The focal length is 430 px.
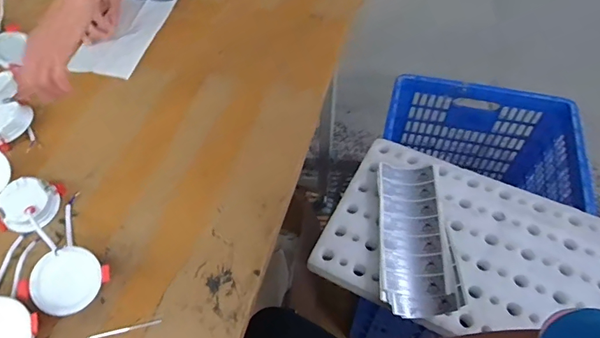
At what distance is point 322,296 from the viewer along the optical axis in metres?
1.182

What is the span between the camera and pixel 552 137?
1.234m

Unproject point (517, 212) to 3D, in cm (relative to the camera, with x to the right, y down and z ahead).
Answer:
(45.3, 9.0, 91.6)

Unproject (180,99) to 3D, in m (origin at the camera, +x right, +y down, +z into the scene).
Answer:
(-0.184, -0.106, 0.656)

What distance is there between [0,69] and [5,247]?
1.123ft

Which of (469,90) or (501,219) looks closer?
(501,219)

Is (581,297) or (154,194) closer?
(154,194)

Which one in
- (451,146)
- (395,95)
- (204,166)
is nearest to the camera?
(204,166)

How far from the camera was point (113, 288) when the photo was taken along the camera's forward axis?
19.15 inches

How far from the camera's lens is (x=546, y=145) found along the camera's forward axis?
1273 millimetres

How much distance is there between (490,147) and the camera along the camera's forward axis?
1361 mm

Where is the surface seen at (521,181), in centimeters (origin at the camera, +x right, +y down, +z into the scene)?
(68.5, 3.9, 135.8)

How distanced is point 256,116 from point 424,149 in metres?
0.930

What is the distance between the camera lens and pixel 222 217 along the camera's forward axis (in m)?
0.545

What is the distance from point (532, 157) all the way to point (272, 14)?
963mm

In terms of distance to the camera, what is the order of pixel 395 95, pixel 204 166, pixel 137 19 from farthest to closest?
pixel 395 95 > pixel 137 19 > pixel 204 166

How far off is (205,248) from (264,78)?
0.283 meters

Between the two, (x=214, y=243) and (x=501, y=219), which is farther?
(x=501, y=219)

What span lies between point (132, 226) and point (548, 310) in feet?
2.433

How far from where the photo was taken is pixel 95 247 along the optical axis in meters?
0.518

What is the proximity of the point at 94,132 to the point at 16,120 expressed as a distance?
0.111 meters

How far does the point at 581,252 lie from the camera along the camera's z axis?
873 millimetres

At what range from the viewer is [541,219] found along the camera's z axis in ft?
2.980
